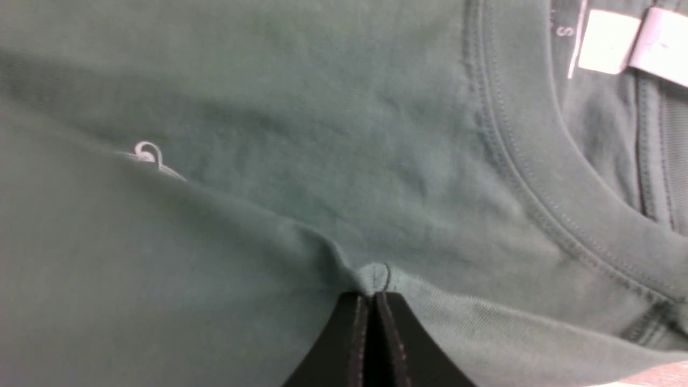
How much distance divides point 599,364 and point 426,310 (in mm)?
65

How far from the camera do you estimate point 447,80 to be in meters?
0.18

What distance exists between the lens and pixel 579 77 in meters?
0.18

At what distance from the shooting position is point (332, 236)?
0.591 ft

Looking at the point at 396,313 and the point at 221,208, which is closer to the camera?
the point at 396,313

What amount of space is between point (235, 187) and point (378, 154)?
0.05 metres

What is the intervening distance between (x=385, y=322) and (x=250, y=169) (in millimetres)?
100

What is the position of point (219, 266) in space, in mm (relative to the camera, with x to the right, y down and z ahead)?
(-48, 23, 174)

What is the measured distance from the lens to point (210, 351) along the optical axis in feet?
0.59

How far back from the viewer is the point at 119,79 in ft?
0.58

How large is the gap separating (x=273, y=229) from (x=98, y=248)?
0.06 meters

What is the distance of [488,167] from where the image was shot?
0.595 ft

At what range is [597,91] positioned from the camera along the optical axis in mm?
182

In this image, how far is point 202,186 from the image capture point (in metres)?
0.18

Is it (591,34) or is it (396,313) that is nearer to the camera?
(396,313)

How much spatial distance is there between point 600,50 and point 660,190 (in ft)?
0.19

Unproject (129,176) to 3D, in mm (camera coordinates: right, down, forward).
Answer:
(-81, -9, 176)

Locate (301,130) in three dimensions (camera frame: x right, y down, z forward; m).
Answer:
(-0.019, -0.027, 0.180)

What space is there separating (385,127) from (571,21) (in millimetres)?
79

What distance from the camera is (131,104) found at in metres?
0.18
